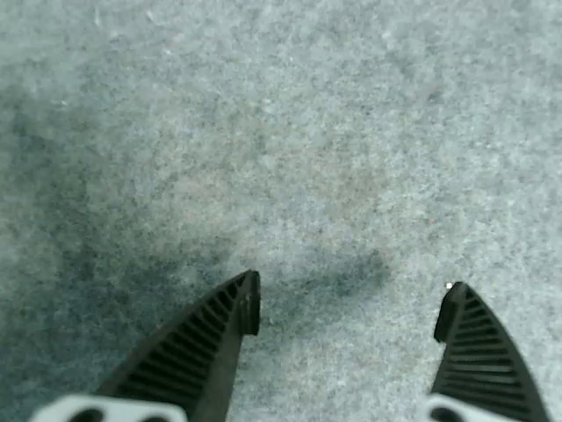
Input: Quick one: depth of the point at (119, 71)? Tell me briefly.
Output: In camera coordinates, the point at (119, 71) has a depth of 15.1 cm.
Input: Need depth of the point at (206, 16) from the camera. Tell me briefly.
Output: From where the picture was taken, the point at (206, 16) is about 15.6 cm away.
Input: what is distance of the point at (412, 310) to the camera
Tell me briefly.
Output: In camera coordinates, the point at (412, 310) has a depth of 14.0 cm.
